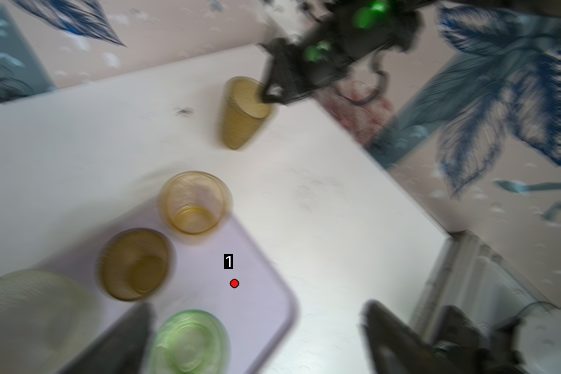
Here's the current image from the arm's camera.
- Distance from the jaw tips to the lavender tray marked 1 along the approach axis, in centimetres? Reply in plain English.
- 17.2 centimeters.
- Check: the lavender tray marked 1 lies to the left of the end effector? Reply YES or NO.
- YES.
